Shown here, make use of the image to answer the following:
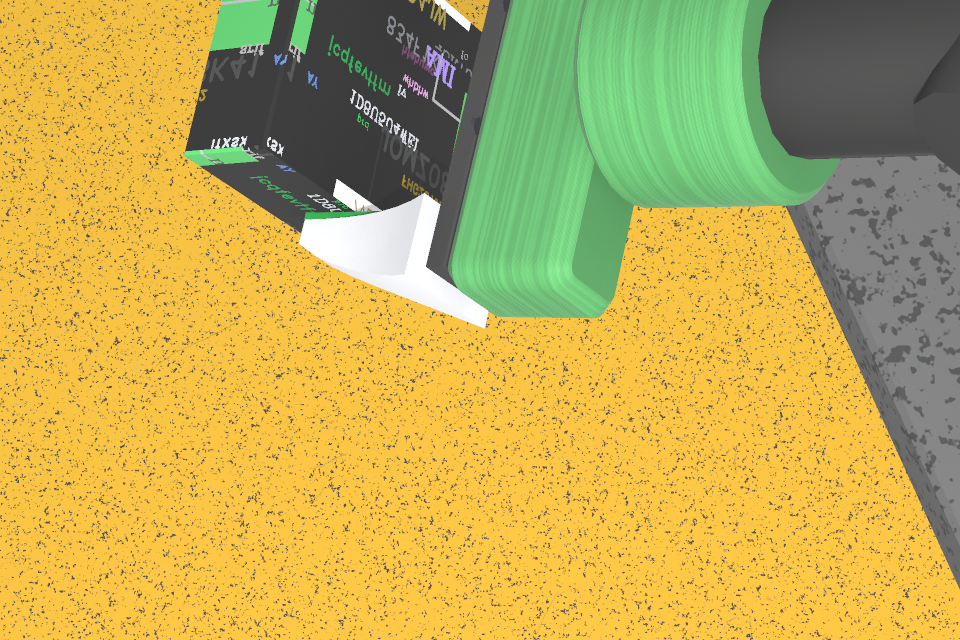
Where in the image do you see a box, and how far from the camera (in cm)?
(333, 102), 60.5 cm

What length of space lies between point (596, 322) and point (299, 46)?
81.9 cm

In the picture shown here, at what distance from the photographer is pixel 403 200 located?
62.9cm

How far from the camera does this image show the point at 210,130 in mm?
594

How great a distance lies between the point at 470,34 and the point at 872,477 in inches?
30.50

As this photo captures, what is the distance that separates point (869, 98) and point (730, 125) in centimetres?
3.2

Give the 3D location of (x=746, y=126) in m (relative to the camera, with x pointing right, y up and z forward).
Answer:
(0.060, 0.044, 0.533)

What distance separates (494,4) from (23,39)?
903 mm

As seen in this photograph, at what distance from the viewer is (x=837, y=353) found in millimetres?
1395

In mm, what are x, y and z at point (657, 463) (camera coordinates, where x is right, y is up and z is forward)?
(104, -84, 1381)

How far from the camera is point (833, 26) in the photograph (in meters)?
0.53

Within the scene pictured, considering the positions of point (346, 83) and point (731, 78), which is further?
point (346, 83)

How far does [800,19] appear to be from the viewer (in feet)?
1.75

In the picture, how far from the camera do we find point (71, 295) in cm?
141.1

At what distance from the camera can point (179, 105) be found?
4.719 ft

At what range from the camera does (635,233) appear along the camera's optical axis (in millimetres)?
1415

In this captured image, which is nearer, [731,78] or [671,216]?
[731,78]
